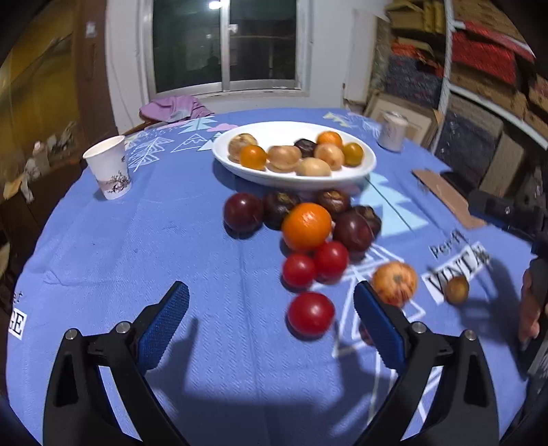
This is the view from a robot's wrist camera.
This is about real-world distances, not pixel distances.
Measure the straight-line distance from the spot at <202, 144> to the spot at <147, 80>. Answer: Straight-line distance, the spot at <202, 144> to the spot at <147, 80>: 125.4cm.
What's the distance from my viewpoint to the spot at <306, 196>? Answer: As far as I can tell, the spot at <306, 196> is 24.9cm from the camera.
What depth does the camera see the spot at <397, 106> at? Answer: The depth of the spot at <397, 106> is 109.3cm.
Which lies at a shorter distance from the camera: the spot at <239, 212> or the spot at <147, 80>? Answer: Out of the spot at <239, 212> and the spot at <147, 80>, closest to the camera is the spot at <239, 212>.
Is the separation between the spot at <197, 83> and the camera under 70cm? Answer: no
